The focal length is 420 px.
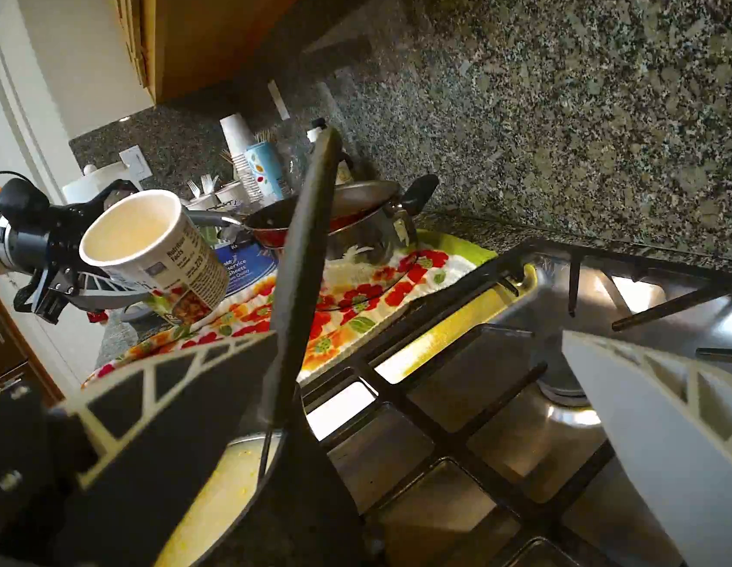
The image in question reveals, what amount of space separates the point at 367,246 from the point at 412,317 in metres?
0.132

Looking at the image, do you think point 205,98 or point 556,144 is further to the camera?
point 205,98

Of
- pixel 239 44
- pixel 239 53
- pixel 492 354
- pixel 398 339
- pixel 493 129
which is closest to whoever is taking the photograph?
pixel 492 354

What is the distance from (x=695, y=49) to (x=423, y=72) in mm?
368

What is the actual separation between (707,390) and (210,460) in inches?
3.79

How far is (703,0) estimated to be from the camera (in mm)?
226

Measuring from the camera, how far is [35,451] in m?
0.056

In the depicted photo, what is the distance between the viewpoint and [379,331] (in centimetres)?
44.6

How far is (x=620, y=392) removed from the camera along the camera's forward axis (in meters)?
0.078

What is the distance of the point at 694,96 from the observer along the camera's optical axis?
273 mm

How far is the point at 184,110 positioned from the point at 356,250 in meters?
1.287

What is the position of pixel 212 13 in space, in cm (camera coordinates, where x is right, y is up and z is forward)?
(-28.1, 46.6, 67.7)

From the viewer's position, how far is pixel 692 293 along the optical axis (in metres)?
0.276

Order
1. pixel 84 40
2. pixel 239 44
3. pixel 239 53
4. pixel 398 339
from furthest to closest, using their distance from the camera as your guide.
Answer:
pixel 84 40 → pixel 239 53 → pixel 239 44 → pixel 398 339

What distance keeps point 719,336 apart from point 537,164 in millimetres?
285

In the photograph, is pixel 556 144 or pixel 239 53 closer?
pixel 556 144

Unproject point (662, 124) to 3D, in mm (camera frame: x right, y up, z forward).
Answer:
(256, 134, 310)

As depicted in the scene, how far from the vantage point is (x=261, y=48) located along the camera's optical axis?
42.57 inches

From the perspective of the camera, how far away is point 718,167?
0.941 feet

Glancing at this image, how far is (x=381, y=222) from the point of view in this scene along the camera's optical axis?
51.1 centimetres

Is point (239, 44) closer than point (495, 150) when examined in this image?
No

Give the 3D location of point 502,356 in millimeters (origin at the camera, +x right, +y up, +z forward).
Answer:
(104, -59, 322)

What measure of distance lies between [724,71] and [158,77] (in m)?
1.181
